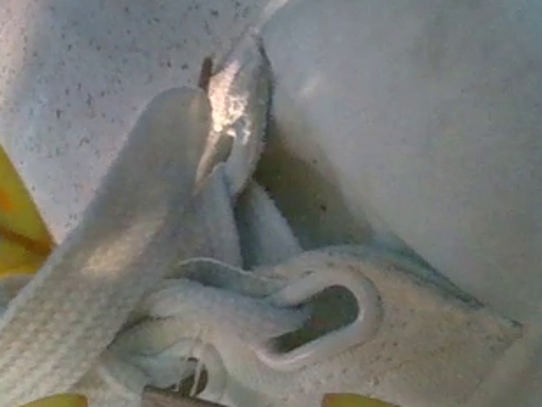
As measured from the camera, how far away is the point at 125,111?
24.6cm

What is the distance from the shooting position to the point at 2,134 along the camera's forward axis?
12.96 inches

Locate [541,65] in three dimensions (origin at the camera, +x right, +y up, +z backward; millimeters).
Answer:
(33, 17, -87)

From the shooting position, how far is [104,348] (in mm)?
111

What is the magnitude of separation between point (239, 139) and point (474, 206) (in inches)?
1.83

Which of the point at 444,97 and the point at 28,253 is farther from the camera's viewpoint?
the point at 28,253

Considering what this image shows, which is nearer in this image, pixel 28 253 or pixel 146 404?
pixel 146 404

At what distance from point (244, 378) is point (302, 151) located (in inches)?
1.49

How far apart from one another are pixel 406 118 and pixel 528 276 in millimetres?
26

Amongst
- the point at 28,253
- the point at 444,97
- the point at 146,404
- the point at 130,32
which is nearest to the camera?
the point at 444,97

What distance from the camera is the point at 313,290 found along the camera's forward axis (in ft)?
0.346

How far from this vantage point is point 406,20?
9.8 cm

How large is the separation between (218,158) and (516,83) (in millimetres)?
57

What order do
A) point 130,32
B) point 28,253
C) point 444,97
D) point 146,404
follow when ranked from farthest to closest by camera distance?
point 130,32, point 28,253, point 146,404, point 444,97

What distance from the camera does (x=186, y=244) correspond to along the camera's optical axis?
0.119 m

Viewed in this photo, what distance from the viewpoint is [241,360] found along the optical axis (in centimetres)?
11.2

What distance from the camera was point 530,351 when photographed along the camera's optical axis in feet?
0.315

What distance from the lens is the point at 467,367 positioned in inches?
3.89

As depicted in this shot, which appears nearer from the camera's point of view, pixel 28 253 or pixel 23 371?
pixel 23 371

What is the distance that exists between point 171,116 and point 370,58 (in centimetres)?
3.8

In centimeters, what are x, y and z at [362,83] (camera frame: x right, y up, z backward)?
(1.3, 1.8, -10.3)

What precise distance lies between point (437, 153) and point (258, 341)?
0.040m

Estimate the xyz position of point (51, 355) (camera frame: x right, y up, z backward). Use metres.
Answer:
(-0.034, -0.024, -0.105)
